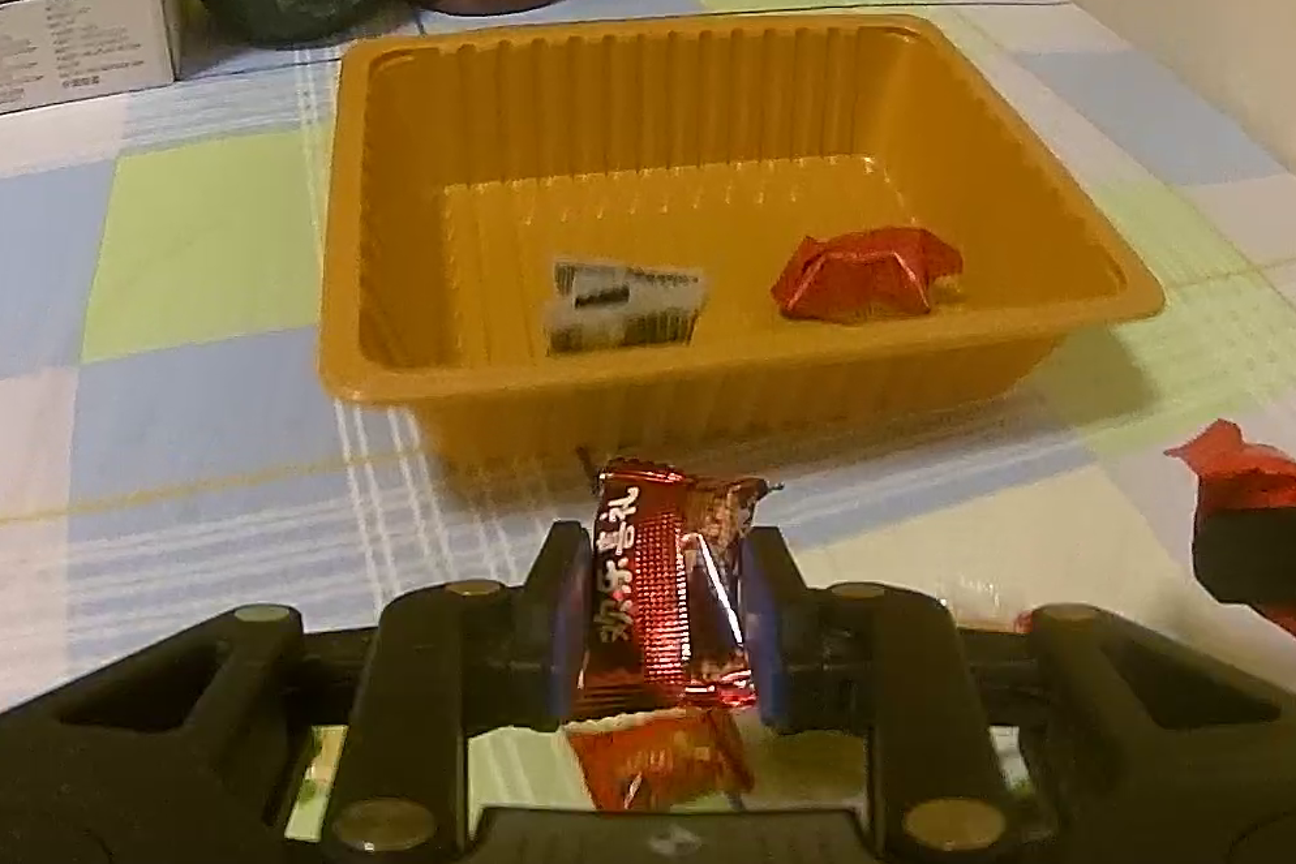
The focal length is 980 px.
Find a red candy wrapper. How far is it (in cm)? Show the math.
Position in the image: (880, 270)
Edge pixels: (776, 281), (961, 266)
Apparent size = √((961 − 776)² + (281 − 266)²) = 186 px
Real size ≈ 7.3 cm
Distance from the camera = focal length × real size / apparent size = 980 × 7.3 / 186 = 38.5 cm
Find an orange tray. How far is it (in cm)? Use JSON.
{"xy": [713, 141], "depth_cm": 44.6}
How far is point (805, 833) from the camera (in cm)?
6.0
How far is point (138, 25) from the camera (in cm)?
44.9
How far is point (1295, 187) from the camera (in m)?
0.504
